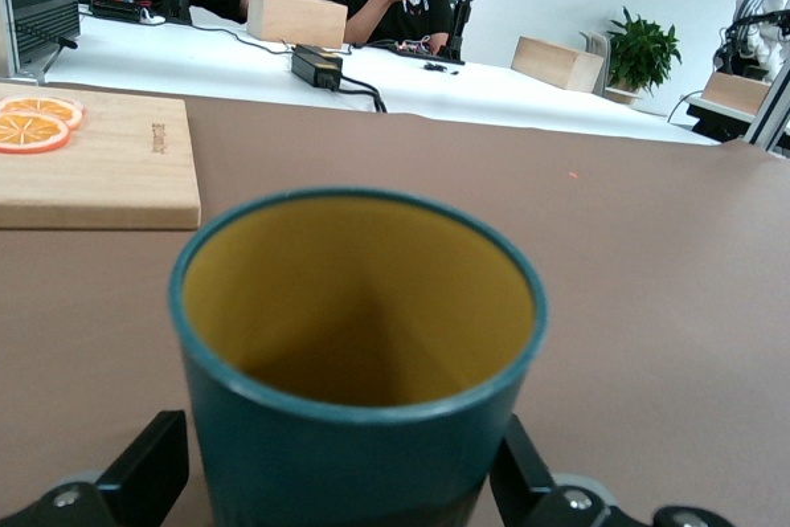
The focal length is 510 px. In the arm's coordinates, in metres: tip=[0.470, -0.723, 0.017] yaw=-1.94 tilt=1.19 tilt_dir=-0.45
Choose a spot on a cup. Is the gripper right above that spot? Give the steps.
Cup: at (361, 325)
Spot straight below the gripper: (338, 442)
Offset right in the image ≈ 0.001 m
Offset up in the image ≈ 0.007 m
Image right, in the arm's axes = (cos(yaw), sin(yaw)) = (cos(-1.94), sin(-1.94)) = (-0.361, -0.933)
Image up, in the arm's axes = (-sin(yaw), cos(yaw)) = (0.933, -0.361)
Move = offset right * image right + offset up * image up = 0.001 * (-0.361, -0.933) + 0.007 * (0.933, -0.361) = (0.006, -0.003) m
New position = tip + move = (0.470, -0.723) + (0.006, -0.003) = (0.476, -0.726) m
Length of the move = sqrt(0.006^2 + (-0.003)^2) = 0.007 m
Lined up (within 0.02 m)? 0.007 < 0.02, so yes
